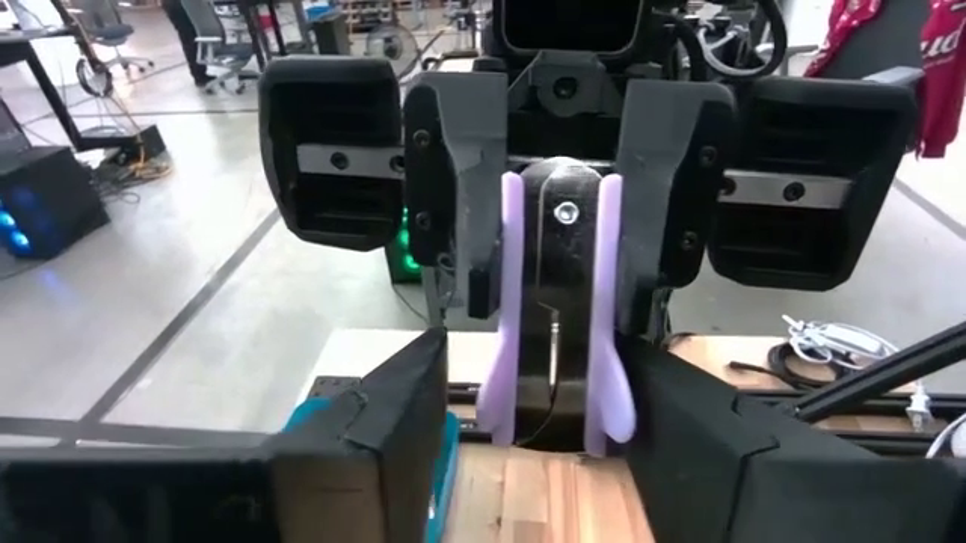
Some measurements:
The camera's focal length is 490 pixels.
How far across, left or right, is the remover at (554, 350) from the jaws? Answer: right by 0.003 m
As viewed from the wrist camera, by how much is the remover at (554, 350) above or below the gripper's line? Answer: up by 0.009 m
